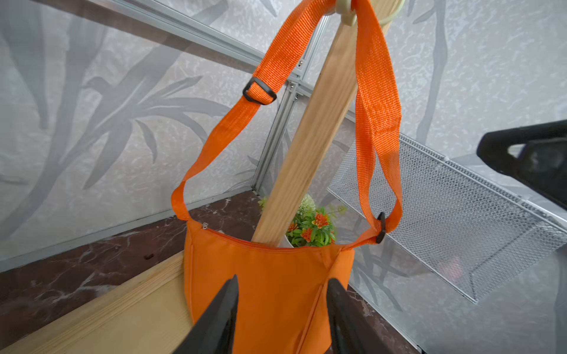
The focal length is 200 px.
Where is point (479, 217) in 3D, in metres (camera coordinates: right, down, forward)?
(0.406, 0.079, 0.407)

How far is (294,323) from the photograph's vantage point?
229 millimetres

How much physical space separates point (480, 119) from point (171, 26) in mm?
595

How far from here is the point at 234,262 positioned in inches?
13.05

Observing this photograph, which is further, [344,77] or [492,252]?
[492,252]

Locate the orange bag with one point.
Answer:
(267,294)

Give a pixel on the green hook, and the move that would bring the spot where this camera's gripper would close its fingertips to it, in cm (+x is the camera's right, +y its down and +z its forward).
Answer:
(345,12), offset (5.1, -17.4, 6.5)

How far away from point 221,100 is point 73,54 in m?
0.250

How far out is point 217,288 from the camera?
1.045 ft

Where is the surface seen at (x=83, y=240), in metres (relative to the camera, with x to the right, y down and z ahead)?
(-0.370, 0.113, 0.369)

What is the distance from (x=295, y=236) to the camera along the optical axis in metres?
0.427

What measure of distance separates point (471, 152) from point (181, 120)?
623mm

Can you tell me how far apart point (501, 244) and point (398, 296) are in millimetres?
271

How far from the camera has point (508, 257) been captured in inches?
15.26

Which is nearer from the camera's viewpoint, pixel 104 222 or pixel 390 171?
pixel 390 171

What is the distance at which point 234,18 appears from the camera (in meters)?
0.392

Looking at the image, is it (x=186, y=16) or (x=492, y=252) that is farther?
(x=492, y=252)

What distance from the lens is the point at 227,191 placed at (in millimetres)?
683

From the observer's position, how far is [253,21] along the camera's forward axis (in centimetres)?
42.4
